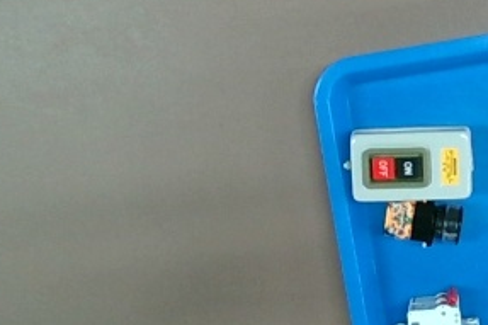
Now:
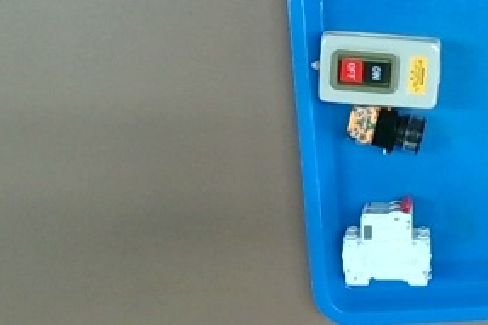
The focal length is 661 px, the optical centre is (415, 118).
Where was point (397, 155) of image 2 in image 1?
[437, 247]
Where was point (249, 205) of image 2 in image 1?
[293, 310]
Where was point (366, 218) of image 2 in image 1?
[412, 315]
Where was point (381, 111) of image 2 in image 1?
[417, 204]
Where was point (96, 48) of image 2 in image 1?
[132, 168]
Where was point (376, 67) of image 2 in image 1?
[407, 162]
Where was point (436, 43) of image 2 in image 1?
[464, 131]
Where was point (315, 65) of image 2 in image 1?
[347, 165]
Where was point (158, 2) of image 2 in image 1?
[189, 117]
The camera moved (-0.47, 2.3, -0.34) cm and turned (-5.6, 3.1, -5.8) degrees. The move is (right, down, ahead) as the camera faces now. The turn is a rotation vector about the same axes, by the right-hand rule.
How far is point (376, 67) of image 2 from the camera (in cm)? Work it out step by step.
In image 1: (407, 162)
Lens distortion: small
With the camera's turn undone = (407, 162) rotated by (5.6, -3.1, 5.8) degrees = (370, 95)
Shift in y = 95 - 67 = 28 px
Pixels from centre = 95 - 118 = -23 px
Depth = (focal length * move down - pixels from centre * move ahead) / shift = (661 * 2.3 - (-23) * (-0.34)) / 28 = (1520.3 - 7.82) / 28 = 1512.48 / 28 = 54.0 cm
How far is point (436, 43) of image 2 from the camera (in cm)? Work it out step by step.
In image 1: (464, 131)
Lens distortion: small
With the camera's turn undone = (464, 131) rotated by (5.6, -3.1, 5.8) degrees = (430, 70)
Shift in y = 70 - 43 = 27 px
Pixels from centre = 70 - 118 = -48 px
Depth = (focal length * move down - pixels from centre * move ahead) / shift = (661 * 2.3 - (-48) * (-0.34)) / 27 = (1520.3 - 16.32) / 27 = 1503.98 / 27 = 55.7 cm
